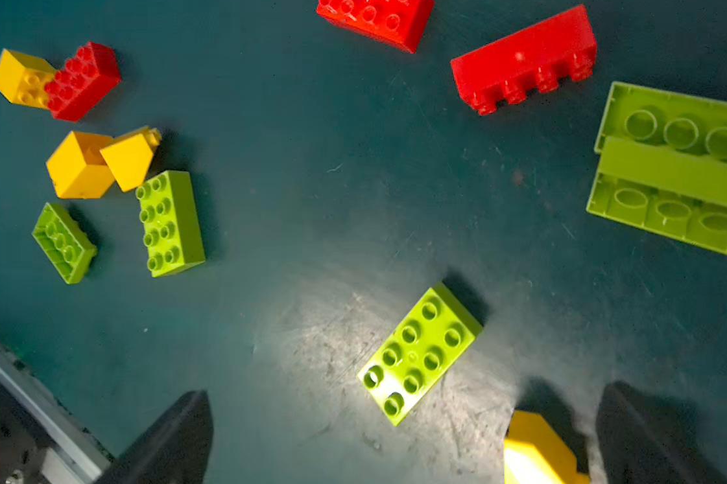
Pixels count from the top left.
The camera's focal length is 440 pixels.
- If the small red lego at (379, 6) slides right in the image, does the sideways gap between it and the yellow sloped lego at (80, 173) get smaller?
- No
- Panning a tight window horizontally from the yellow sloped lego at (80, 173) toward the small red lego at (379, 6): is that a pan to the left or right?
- Right
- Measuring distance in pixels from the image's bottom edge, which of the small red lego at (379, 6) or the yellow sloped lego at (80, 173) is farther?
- The small red lego
